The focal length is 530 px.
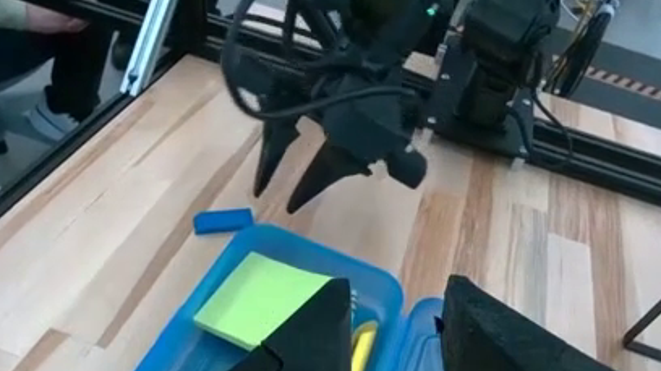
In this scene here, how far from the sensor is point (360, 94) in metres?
0.366

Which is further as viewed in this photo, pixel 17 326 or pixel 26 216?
pixel 26 216

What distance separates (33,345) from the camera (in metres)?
0.354

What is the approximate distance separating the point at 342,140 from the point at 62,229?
248 mm

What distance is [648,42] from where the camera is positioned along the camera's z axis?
3112 millimetres

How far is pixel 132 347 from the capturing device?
366mm

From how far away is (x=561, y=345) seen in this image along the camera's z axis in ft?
0.236

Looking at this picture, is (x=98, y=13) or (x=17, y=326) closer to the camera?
(x=17, y=326)

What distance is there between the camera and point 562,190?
602 millimetres

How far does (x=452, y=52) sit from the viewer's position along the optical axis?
73.1cm

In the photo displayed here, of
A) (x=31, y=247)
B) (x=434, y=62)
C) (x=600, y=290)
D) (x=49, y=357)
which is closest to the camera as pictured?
(x=49, y=357)

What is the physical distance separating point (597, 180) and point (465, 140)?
0.544ft

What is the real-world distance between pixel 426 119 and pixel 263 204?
24.6cm

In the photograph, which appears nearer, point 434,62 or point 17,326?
point 17,326

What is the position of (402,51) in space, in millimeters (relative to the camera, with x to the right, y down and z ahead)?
(54, -99, 392)

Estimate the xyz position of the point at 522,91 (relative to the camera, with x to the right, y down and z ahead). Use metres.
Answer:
(0.244, -0.119, 0.663)

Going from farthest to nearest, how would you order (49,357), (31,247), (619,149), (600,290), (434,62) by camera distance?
(434,62)
(619,149)
(600,290)
(31,247)
(49,357)

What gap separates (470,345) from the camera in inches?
3.18

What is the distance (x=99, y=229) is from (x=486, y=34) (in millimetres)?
408

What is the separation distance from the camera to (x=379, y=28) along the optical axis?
37.3 centimetres

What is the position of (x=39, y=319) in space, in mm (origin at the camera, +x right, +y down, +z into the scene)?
(-206, 96, 369)

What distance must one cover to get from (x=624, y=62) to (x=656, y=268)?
272.8 centimetres

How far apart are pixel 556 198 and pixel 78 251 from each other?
49.0 centimetres
